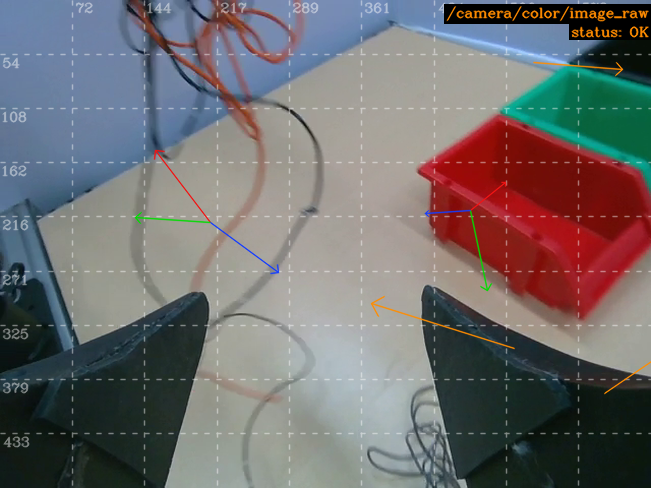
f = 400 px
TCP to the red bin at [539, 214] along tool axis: 21.0 centimetres.
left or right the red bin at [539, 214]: Right.
